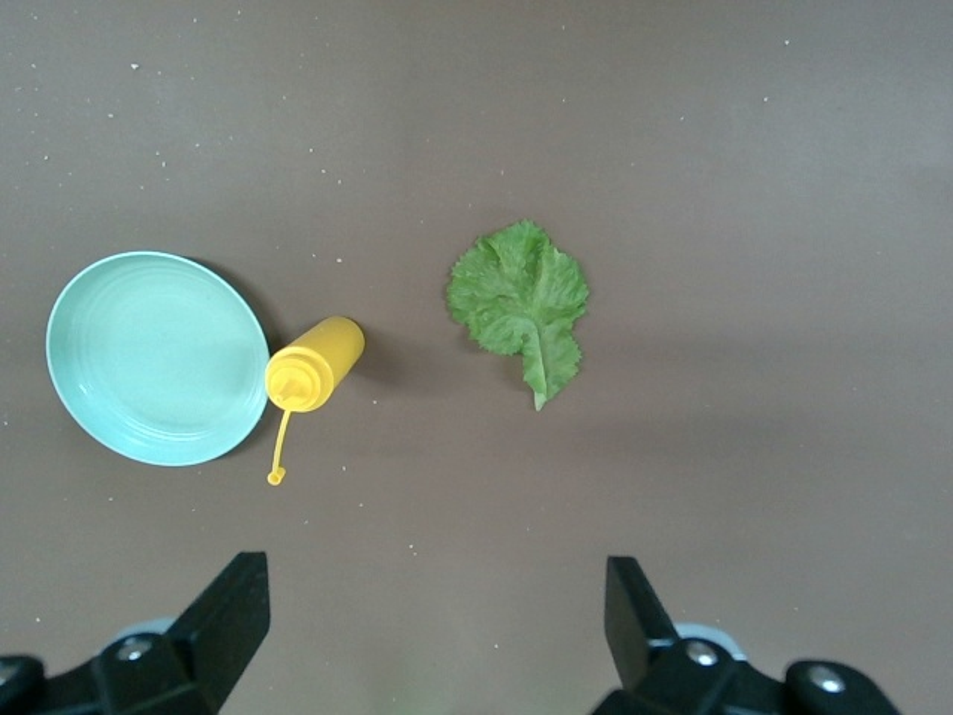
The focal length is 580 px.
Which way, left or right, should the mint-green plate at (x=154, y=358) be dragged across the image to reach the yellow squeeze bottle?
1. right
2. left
1. right
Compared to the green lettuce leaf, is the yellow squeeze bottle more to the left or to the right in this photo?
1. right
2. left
2. left
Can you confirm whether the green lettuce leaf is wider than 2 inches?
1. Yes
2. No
1. Yes
